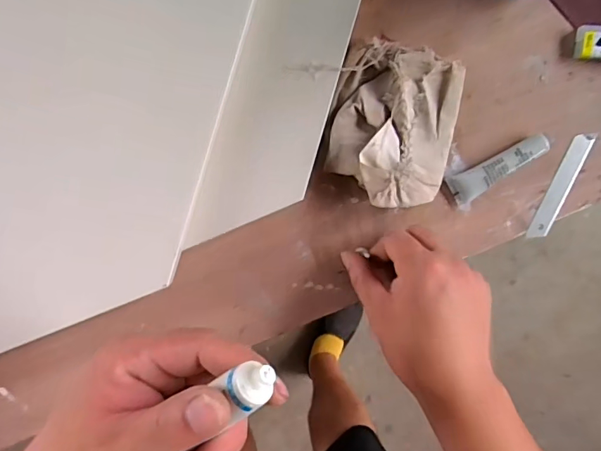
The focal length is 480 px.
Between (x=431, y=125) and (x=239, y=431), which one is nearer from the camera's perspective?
(x=239, y=431)

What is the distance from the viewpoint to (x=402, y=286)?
0.335 metres

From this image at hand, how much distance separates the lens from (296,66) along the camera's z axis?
370 millimetres

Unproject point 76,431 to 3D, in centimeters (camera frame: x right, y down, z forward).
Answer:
(-10.2, 9.4, 22.2)

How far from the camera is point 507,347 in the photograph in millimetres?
1166

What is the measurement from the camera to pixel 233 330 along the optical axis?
40.3cm

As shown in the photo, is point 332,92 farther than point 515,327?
No

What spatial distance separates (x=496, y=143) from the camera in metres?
0.397

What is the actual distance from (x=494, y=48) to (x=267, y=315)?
29.5 cm

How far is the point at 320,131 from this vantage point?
0.376 meters

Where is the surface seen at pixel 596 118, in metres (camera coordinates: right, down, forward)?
(0.256, -0.092, 0.400)

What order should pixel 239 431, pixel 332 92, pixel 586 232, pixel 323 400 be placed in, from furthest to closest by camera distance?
pixel 586 232 → pixel 323 400 → pixel 332 92 → pixel 239 431

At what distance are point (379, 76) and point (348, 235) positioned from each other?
5.21 inches

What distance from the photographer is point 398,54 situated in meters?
0.375

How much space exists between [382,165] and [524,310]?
0.970 m

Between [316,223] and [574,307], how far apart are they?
3.435 ft

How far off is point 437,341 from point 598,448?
48.21 inches

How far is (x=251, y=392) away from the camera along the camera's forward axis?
0.654 ft

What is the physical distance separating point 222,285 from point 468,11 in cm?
30.4

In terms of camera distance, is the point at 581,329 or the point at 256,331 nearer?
the point at 256,331

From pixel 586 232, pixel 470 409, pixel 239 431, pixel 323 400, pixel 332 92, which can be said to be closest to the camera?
pixel 239 431

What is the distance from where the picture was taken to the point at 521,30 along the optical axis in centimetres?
38.8

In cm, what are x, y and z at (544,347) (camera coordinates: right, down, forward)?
(60.8, 30.3, 115.6)
